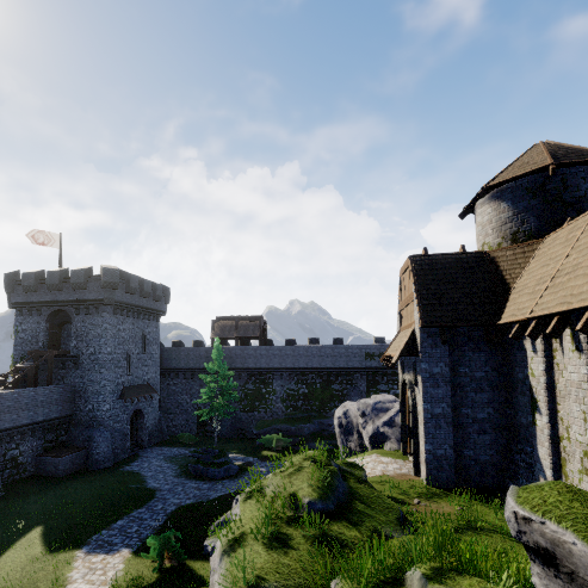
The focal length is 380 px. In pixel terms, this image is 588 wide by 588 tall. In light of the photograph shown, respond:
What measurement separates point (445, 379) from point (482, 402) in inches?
60.4

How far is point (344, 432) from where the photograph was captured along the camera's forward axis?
904 inches

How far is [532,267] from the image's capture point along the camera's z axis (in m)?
14.2

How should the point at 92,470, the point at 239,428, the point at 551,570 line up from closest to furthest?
the point at 551,570 → the point at 92,470 → the point at 239,428

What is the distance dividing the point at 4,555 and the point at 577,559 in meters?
23.3

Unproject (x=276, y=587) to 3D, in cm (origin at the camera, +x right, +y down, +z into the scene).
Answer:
(-36, 575, 700)

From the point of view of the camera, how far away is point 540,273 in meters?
13.1

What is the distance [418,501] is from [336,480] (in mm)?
3281

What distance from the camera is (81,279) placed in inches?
1277

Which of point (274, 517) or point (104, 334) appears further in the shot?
point (104, 334)

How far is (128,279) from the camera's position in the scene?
114 feet

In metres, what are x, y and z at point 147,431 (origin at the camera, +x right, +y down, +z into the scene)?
(-15.34, 14.45, 37.74)

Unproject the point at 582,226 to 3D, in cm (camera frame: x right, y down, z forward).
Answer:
(858, -193, 1226)

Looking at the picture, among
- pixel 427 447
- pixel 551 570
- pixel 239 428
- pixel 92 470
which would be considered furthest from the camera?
pixel 239 428

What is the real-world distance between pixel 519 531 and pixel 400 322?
15987mm

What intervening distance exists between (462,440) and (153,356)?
110ft

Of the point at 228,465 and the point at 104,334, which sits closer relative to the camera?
the point at 228,465

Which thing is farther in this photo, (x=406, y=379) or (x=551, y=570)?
(x=406, y=379)

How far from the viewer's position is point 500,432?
46.0 feet

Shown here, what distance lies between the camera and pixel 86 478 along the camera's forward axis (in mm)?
26540

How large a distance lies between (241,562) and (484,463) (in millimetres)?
10371

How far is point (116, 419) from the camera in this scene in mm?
32640

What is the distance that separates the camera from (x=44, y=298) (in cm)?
3320
